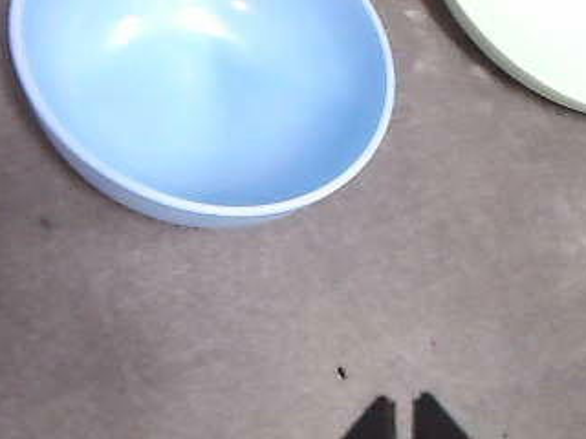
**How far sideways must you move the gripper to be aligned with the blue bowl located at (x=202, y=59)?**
left by 3.4 inches

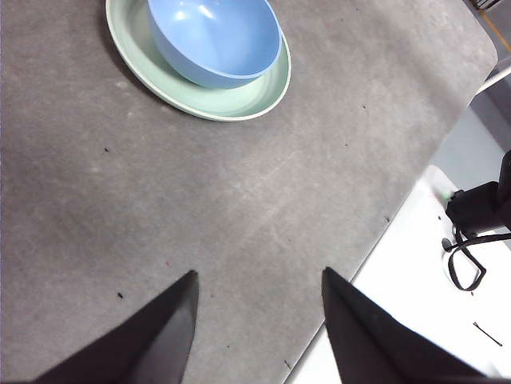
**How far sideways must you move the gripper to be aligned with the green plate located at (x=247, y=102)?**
left by 0.6 inches

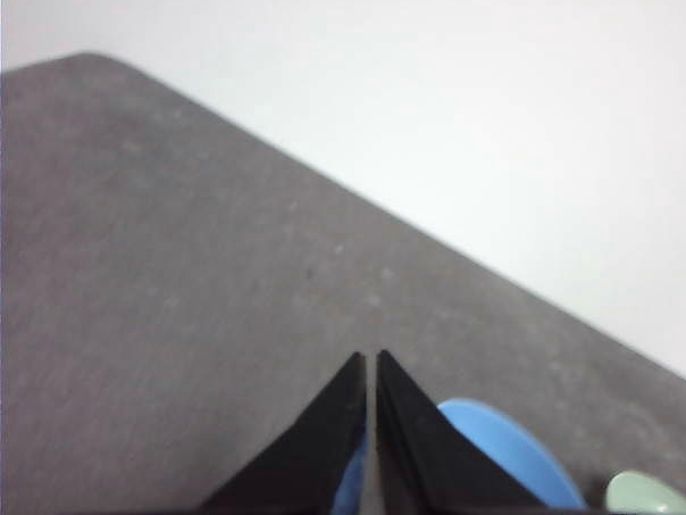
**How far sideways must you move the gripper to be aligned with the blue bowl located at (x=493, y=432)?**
right by 3.5 inches

